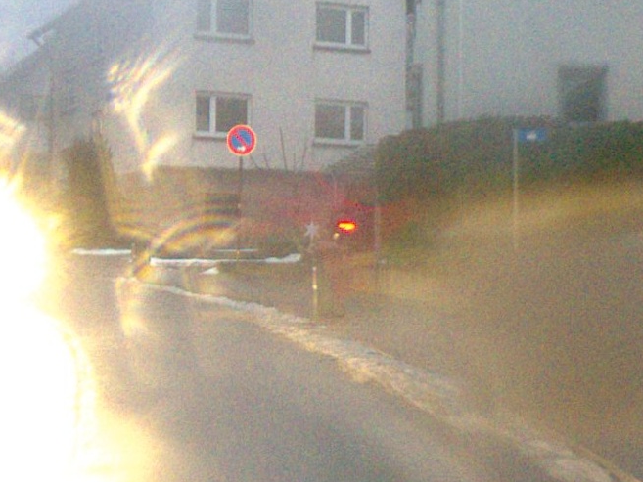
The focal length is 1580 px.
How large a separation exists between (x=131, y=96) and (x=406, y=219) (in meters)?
27.2

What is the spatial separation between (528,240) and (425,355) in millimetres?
5725

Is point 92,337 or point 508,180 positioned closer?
point 92,337

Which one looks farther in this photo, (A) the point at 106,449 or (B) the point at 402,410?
(B) the point at 402,410

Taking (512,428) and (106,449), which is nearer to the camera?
(106,449)

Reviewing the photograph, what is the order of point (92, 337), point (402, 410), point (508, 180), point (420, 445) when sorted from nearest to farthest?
point (420, 445), point (402, 410), point (92, 337), point (508, 180)

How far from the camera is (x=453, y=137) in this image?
22072 millimetres

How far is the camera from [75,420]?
11.3m

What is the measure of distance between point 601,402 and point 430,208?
38.1 feet

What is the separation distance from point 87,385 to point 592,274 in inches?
358

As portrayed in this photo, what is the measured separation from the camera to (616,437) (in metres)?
10.4

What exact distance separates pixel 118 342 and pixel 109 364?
2.72 meters

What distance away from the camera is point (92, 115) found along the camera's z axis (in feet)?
179

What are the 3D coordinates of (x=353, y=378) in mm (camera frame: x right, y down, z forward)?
(283, 1155, 13962)

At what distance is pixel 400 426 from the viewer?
11.3 m

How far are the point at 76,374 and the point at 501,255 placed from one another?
26.6ft

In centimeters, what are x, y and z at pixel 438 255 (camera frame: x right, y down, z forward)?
(172, 21, 2306)

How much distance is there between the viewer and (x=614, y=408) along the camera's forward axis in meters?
11.3

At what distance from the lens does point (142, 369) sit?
15.1 m

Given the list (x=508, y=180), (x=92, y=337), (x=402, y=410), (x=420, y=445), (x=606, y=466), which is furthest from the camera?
(x=508, y=180)

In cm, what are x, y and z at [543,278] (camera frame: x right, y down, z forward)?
(298, 47, 2113)

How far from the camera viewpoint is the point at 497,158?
21017mm

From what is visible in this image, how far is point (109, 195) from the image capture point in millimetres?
48104
